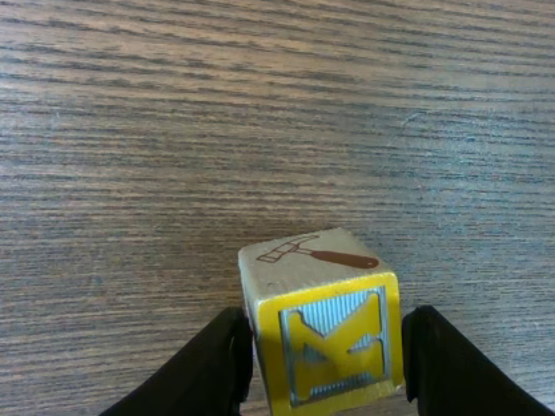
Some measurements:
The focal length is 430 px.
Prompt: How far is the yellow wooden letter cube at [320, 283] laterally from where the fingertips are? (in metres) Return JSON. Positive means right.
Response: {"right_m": -0.002}

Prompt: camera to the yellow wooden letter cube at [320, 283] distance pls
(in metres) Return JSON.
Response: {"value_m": 0.084}

